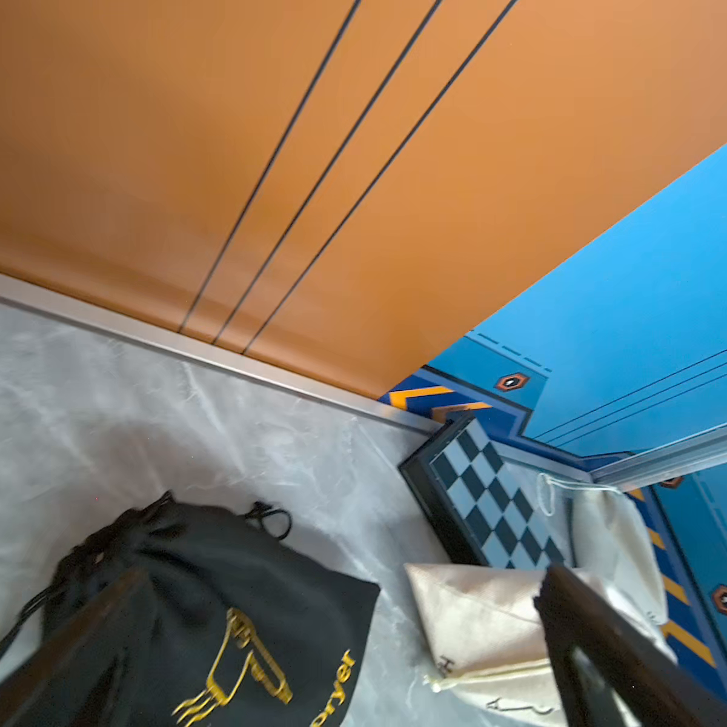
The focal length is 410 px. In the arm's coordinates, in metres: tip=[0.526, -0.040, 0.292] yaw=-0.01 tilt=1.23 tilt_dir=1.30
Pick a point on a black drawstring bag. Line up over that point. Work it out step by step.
Black drawstring bag: at (258, 632)
Going straight down, the gripper lands at: (105, 663)
Gap right in the picture ≈ 0.077 m
Gap up in the picture ≈ 0.016 m
Picture right, in the arm's axes = (cos(yaw), sin(yaw)) = (cos(-0.01), sin(-0.01)) = (1.000, -0.010)
Picture up, in the arm's axes = (-sin(yaw), cos(yaw)) = (0.010, 1.000)
Move = gap right * picture right + gap up * picture up = 0.077 * (1.000, -0.010) + 0.016 * (0.010, 1.000) = (0.077, 0.015) m
Goal = tip + move = (0.526, -0.040) + (0.077, 0.015) = (0.603, -0.025) m
Length of the move = sqrt(0.077^2 + 0.015^2) = 0.078 m
Already lined up (within 0.02 m)? 0.078 >= 0.02, so no
